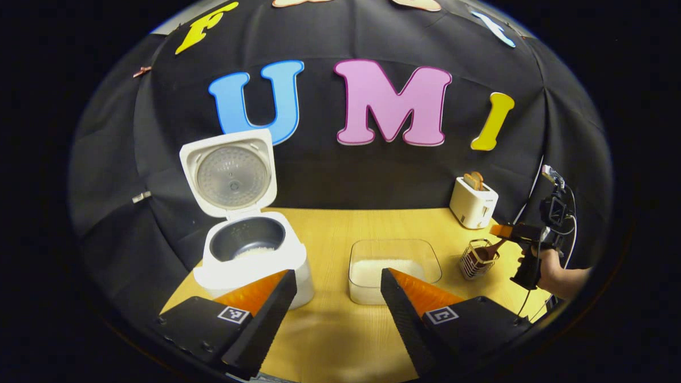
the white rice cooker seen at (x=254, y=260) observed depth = 26.7 centimeters
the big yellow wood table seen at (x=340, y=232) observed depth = 63.5 centimeters
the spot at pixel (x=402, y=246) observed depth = 43.2 centimeters
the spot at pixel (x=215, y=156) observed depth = 36.5 centimeters
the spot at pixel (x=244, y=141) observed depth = 38.4 centimeters
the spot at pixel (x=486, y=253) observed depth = 32.7 centimeters
